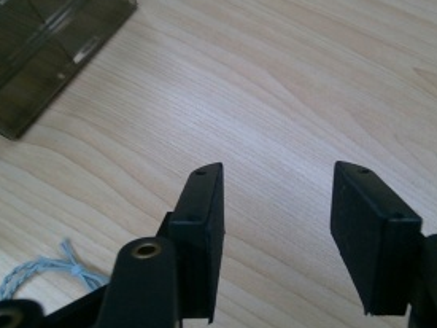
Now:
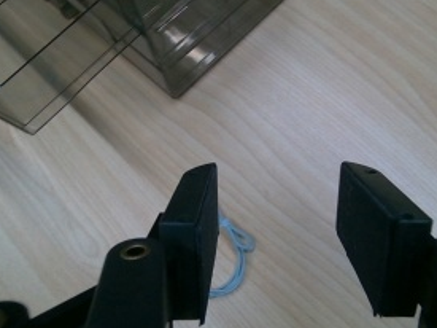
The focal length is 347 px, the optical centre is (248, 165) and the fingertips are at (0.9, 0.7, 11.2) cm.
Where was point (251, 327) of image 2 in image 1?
out of view
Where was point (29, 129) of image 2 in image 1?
out of view
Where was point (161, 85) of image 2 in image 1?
out of view
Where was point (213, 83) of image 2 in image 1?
[58, 115]
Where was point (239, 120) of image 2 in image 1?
[90, 149]
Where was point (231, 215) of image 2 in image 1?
[88, 258]
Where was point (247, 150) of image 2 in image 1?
[101, 180]
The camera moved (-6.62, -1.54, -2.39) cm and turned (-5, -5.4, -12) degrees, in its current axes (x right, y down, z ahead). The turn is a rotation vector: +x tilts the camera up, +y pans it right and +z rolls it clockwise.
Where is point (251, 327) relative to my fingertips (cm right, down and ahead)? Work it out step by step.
Match in image 1: out of view, so can't triangulate
Depth ≈ 20.5 cm
Right of the camera = (x - centre x) · depth / focal length = (251 - 248) · 20.5 / 347 = 0.2 cm
Down from the camera = (y - centre y) · depth / focal length = (327 - 165) · 20.5 / 347 = 9.6 cm
Offset = (right, down, depth) - fingertips = (0.2, 9.6, 20.5) - (0.9, 0.7, 11.2) = (-0.7, 8.9, 9.3) cm
If I closed now, would that point be between the fingertips? no
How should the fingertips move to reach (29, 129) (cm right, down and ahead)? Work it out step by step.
Match in image 1: out of view, so can't triangulate
Depth ≈ 17.1 cm
Right of the camera = (x - centre x) · depth / focal length = (29 - 248) · 17.1 / 347 = -10.8 cm
Down from the camera = (y - centre y) · depth / focal length = (129 - 165) · 17.1 / 347 = -1.8 cm
Offset = (right, down, depth) - fingertips = (-10.8, -1.8, 17.1) - (0.9, 0.7, 11.2) = (-11.7, -2.5, 5.9) cm
If I closed now, would that point be between the fingertips? no
